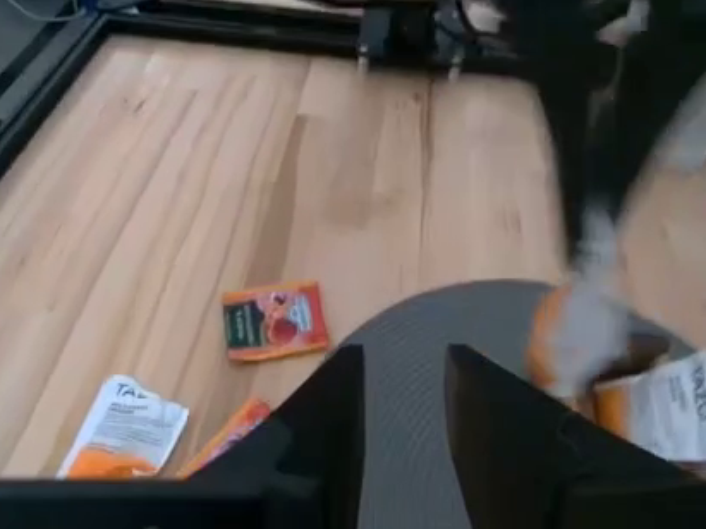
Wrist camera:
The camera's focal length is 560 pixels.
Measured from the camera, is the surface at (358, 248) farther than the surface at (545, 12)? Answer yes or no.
yes

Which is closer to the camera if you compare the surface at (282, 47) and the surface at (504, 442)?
The closer one is the surface at (504, 442).

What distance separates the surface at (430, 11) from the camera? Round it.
It's 63 cm away.

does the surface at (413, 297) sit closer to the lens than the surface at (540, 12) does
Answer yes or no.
no

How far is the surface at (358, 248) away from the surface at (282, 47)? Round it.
Close to 32 cm.

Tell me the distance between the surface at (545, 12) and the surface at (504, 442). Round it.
Roughly 11 cm.

